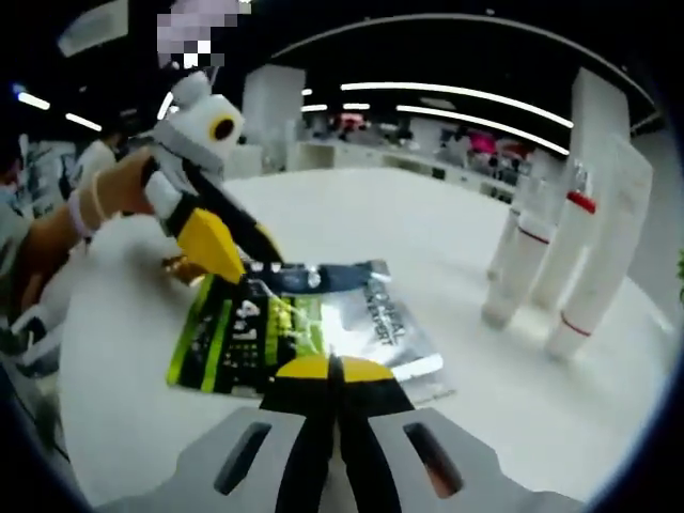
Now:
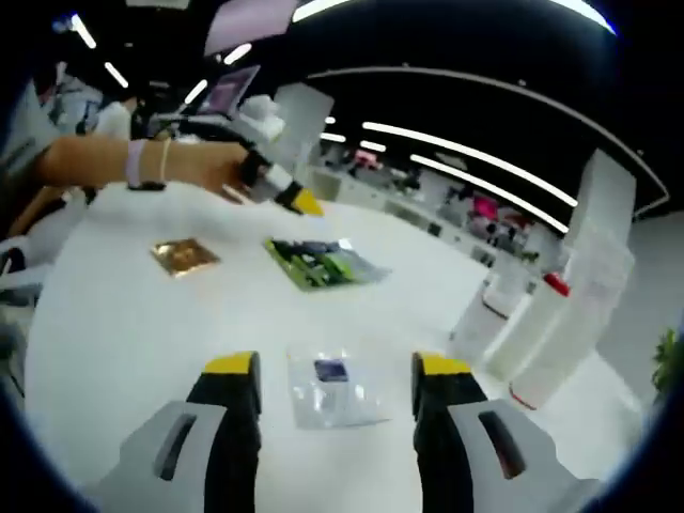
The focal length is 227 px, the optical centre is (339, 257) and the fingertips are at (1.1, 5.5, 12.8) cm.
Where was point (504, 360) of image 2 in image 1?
[548, 289]
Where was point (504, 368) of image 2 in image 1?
[549, 297]
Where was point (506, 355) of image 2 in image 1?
[548, 284]
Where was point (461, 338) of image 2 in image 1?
[507, 272]
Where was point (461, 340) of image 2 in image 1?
[508, 274]
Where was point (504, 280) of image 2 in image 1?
[537, 202]
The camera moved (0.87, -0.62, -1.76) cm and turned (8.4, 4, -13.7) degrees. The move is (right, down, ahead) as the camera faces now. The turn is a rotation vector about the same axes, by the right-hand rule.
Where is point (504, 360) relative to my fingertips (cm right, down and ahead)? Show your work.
Match in image 1: (548, 289)
Lens distortion: too large to triangulate
Estimated depth ≈ 19.0 cm
Right of the camera ≈ 19.2 cm
Down from the camera ≈ 12.0 cm
Offset = (right, down, depth) - fingertips = (19.2, 12.0, 19.0) - (1.1, 5.5, 12.8) = (18.1, 6.5, 6.2) cm
Between the fingers? no
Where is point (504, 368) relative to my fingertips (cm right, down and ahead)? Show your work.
Match in image 1: (549, 297)
Lens distortion: too large to triangulate
Estimated depth ≈ 18.8 cm
Right of the camera ≈ 19.3 cm
Down from the camera ≈ 12.9 cm
Offset = (right, down, depth) - fingertips = (19.3, 12.9, 18.8) - (1.1, 5.5, 12.8) = (18.2, 7.4, 6.0) cm
Between the fingers? no
